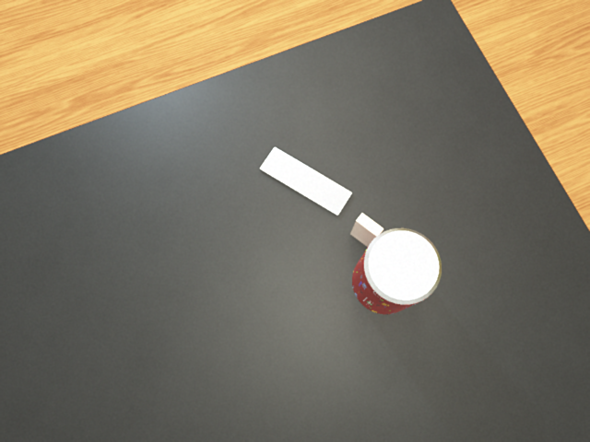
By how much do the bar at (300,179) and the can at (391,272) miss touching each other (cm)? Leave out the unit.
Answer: 5.8
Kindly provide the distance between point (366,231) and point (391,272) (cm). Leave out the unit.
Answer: 8.3
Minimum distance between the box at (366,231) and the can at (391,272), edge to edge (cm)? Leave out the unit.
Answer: 0.5
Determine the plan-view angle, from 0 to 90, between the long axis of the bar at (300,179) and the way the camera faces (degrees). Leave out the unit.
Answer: 58
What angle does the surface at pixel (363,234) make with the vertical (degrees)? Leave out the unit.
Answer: 0
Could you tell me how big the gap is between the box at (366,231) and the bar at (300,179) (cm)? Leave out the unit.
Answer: 2.5
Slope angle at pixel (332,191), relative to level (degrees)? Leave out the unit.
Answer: 0
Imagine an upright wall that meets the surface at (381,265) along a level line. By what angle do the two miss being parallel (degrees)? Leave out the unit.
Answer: 90
